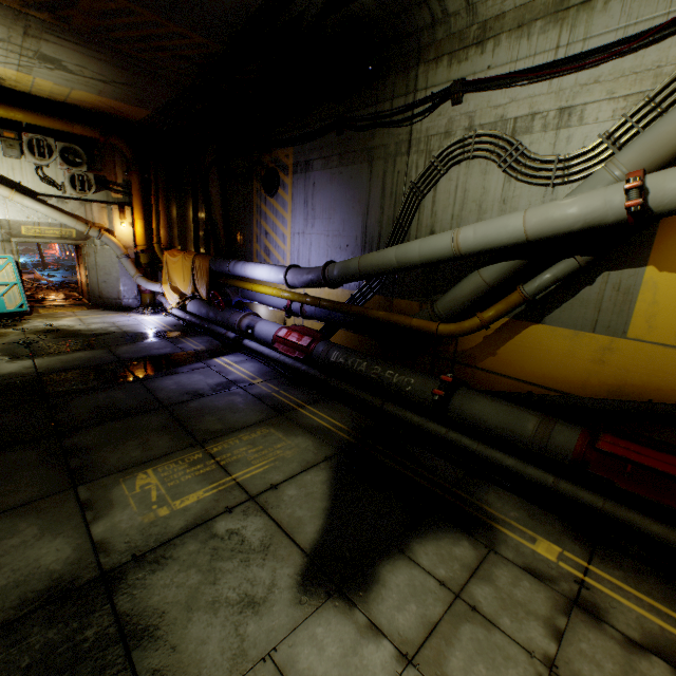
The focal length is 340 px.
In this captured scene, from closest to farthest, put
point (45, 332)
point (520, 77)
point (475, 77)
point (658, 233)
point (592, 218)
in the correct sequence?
point (592, 218) < point (658, 233) < point (520, 77) < point (475, 77) < point (45, 332)

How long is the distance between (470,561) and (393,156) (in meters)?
7.17

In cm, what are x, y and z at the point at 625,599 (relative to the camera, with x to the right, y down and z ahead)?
(265, 241, 311)

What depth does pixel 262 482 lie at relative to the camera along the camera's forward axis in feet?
14.2

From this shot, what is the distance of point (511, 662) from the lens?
2564 millimetres

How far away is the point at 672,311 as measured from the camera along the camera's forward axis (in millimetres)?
4484

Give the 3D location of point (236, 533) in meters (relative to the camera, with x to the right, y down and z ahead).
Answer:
(-1.07, 2.05, 3.54)

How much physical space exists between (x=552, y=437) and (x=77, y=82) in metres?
14.8

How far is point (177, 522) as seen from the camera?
3.63 metres

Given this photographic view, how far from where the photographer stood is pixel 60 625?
261 centimetres

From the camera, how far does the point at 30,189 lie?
11695 millimetres

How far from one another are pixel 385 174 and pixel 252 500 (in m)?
6.76

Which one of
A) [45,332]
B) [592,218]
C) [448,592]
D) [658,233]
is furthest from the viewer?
[45,332]

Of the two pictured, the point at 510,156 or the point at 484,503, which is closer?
the point at 484,503

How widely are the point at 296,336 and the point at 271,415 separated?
286 centimetres

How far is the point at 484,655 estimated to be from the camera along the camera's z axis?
260cm

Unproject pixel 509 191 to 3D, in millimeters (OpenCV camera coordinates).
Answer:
(2884, -2458, 5680)

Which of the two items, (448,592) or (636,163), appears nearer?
(448,592)

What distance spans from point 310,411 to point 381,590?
3.49m

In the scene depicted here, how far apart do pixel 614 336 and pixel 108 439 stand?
7.60 metres

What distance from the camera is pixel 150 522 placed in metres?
3.61

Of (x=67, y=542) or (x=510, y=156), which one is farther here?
(x=510, y=156)

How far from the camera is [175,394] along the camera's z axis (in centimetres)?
661
